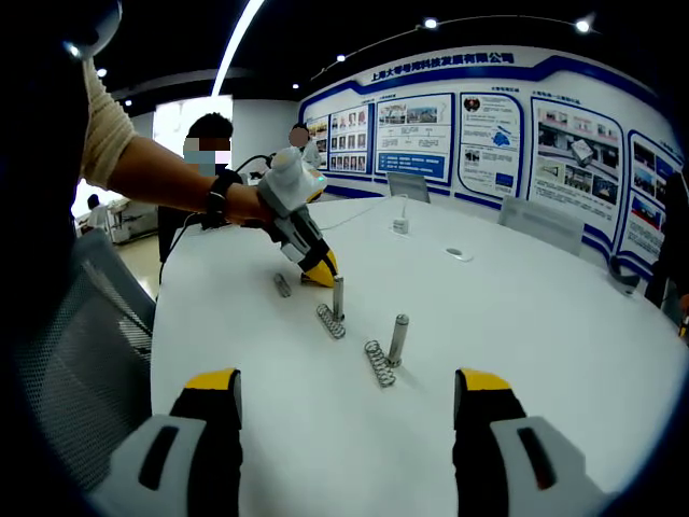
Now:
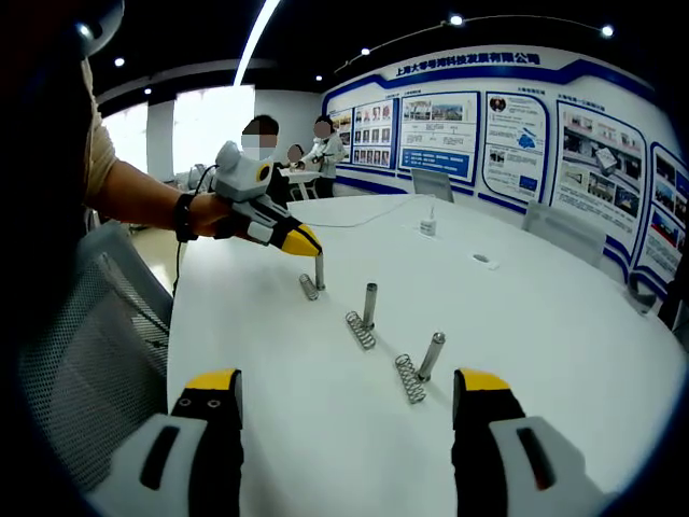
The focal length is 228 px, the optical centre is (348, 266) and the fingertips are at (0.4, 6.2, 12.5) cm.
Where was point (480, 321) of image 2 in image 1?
[453, 309]
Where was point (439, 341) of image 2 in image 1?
[403, 323]
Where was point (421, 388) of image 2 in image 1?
[391, 371]
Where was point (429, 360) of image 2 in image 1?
[395, 343]
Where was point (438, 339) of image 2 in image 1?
[402, 321]
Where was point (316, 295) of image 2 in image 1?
[289, 292]
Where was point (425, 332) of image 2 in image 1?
[393, 317]
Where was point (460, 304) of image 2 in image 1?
[432, 294]
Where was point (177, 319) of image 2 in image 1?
[160, 320]
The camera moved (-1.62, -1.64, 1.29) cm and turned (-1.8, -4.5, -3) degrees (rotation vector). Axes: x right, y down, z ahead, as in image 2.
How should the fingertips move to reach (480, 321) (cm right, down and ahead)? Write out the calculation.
In image 1: (453, 309)
Lens distortion: too large to triangulate
Depth ≈ 26.9 cm
Right of the camera ≈ 18.2 cm
Down from the camera ≈ 7.6 cm
Offset = (right, down, depth) − fingertips = (18.2, 7.6, 26.9) − (0.4, 6.2, 12.5) = (17.8, 1.4, 14.4) cm
Between the fingers? no
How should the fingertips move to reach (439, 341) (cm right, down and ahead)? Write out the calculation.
In image 1: (403, 323)
Lens distortion: too large to triangulate
Depth ≈ 16.8 cm
Right of the camera ≈ 7.5 cm
Down from the camera ≈ 6.1 cm
Offset = (right, down, depth) − fingertips = (7.5, 6.1, 16.8) − (0.4, 6.2, 12.5) = (7.1, -0.1, 4.3) cm
Between the fingers? no
